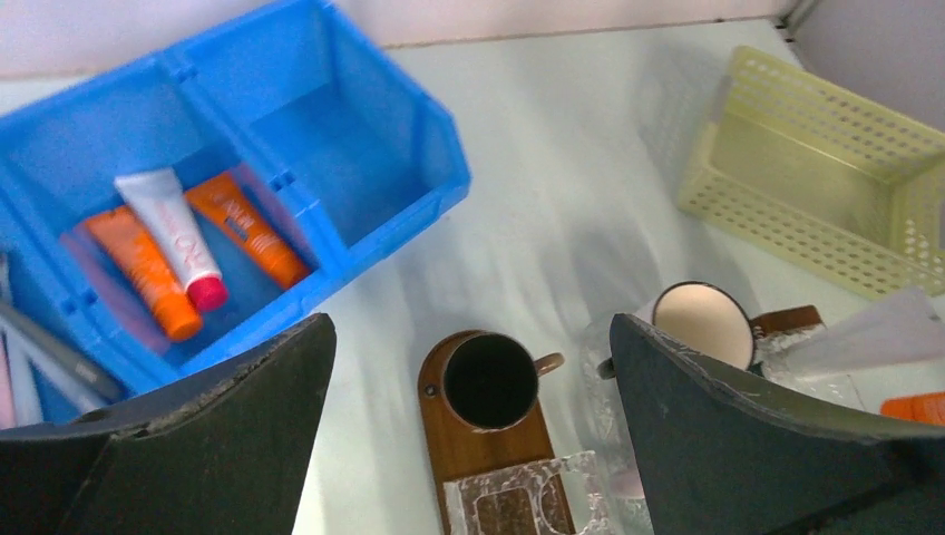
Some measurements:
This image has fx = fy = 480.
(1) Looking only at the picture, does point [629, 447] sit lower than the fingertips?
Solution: Yep.
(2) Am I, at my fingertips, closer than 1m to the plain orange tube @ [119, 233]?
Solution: Yep.
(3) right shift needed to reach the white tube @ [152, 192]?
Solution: Nope.
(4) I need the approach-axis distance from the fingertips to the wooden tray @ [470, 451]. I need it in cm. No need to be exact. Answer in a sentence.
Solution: Ignoring sideways offset, the wooden tray @ [470, 451] is ahead of the fingertips along the gripper's axis by 5cm.
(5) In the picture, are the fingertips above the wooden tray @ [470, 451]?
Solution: Yep.
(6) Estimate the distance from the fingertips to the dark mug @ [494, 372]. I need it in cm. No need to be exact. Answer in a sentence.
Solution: The distance from the fingertips to the dark mug @ [494, 372] is 22cm.
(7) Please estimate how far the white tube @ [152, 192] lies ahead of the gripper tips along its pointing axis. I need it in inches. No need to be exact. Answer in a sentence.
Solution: Projected onto the approach axis, the distance from the fingertips to the white tube @ [152, 192] comes to 10in.
